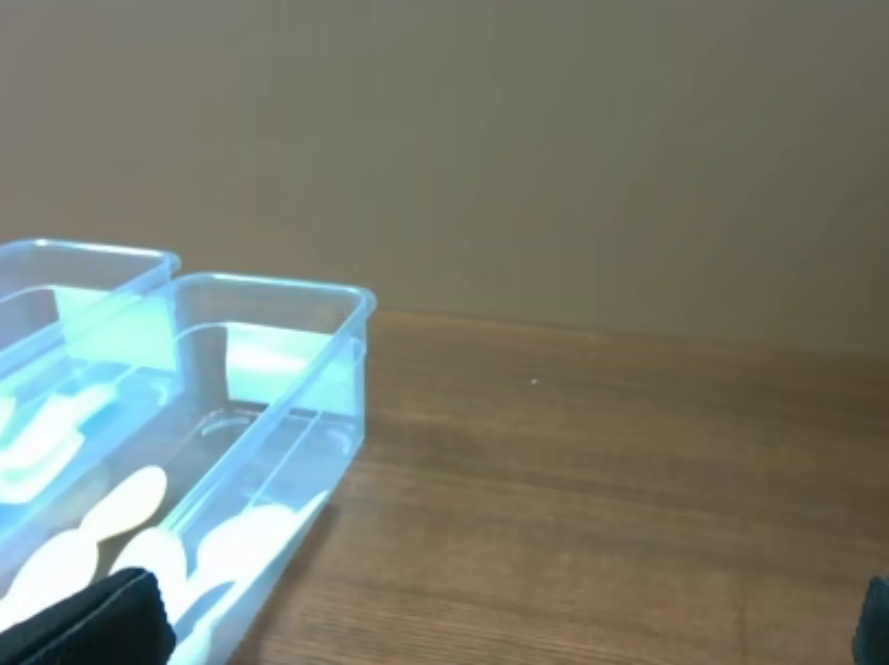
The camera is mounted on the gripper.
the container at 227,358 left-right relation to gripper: left
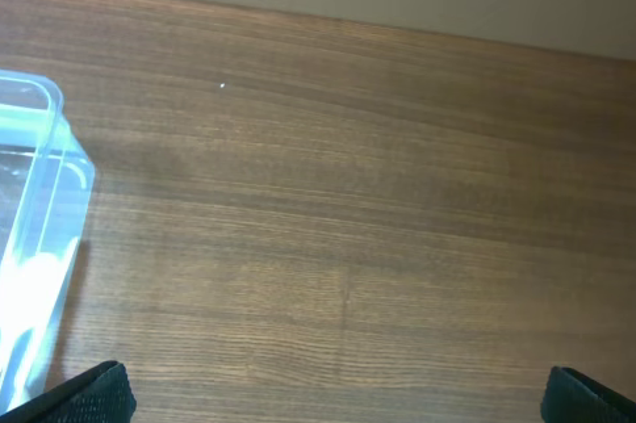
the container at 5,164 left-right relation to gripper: left
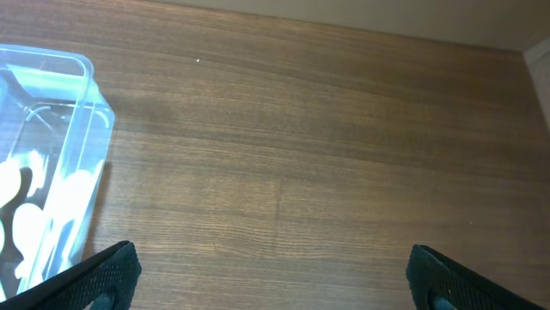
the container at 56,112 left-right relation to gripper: left
